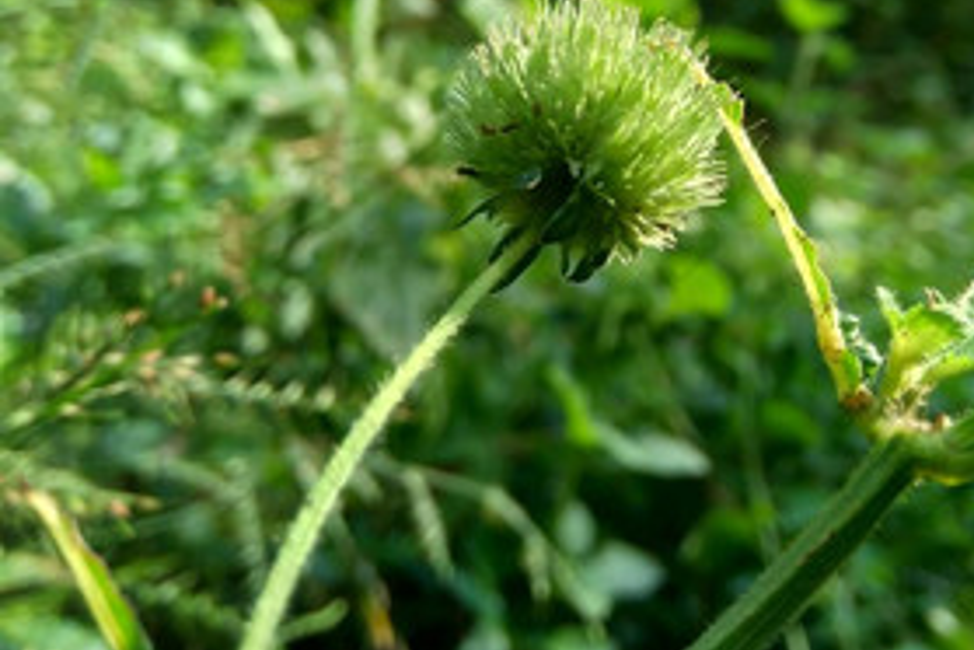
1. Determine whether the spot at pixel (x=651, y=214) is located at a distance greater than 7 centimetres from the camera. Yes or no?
yes
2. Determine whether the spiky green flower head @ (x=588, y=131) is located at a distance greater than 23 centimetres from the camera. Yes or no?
no
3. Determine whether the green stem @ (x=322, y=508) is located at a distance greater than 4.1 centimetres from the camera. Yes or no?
yes
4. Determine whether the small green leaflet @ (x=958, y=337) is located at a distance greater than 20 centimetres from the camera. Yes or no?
no
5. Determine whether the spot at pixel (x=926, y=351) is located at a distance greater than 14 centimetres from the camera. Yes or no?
no
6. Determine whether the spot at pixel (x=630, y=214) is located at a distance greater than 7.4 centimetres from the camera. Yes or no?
yes
